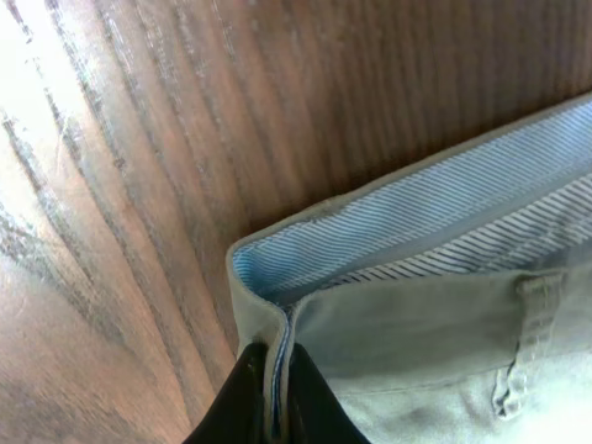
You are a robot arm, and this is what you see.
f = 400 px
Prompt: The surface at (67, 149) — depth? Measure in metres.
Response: Maybe 0.078 m.

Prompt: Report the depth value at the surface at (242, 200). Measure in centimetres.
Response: Its depth is about 9.1 cm.

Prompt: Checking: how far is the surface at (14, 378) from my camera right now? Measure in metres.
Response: Roughly 0.097 m.

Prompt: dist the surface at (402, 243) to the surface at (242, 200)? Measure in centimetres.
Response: Around 4.6 cm.

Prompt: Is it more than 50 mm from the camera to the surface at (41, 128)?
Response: Yes

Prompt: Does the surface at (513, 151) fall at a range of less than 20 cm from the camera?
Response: Yes

